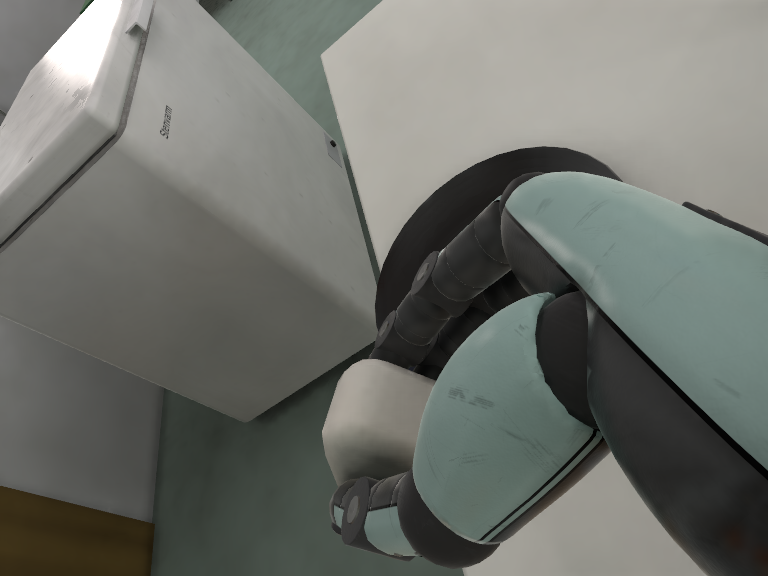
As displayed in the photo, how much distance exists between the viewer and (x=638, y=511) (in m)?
0.24

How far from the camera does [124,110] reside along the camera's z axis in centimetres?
100.4

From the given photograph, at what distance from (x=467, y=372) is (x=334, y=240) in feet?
4.48

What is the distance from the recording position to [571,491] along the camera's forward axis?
264 millimetres

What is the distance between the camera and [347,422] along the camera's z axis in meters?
0.16

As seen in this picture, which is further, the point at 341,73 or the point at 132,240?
the point at 132,240

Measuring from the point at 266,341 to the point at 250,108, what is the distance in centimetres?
61.1

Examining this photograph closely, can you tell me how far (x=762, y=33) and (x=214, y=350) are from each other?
1.21 metres

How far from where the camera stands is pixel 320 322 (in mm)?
1335

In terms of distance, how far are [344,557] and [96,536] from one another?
28.87 inches

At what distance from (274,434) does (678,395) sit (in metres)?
1.56

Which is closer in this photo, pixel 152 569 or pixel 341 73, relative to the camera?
pixel 341 73

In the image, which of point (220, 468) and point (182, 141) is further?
point (220, 468)

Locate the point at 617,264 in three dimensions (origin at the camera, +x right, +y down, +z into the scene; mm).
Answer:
(34, -3, 83)

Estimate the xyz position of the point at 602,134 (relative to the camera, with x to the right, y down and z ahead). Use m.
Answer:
(0.138, -0.097, 0.359)

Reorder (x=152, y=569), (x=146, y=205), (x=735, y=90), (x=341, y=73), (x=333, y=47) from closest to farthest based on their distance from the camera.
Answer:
1. (x=735, y=90)
2. (x=341, y=73)
3. (x=333, y=47)
4. (x=146, y=205)
5. (x=152, y=569)

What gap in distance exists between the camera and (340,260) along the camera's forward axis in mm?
1403

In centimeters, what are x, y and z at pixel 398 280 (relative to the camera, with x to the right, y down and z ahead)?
(1.0, -0.5, 38.9)

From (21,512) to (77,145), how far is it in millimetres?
977

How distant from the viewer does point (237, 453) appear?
1.59m

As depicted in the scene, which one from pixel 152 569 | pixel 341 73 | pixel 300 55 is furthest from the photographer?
pixel 300 55

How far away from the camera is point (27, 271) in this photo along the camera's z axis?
107.5 cm

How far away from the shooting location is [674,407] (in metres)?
0.06
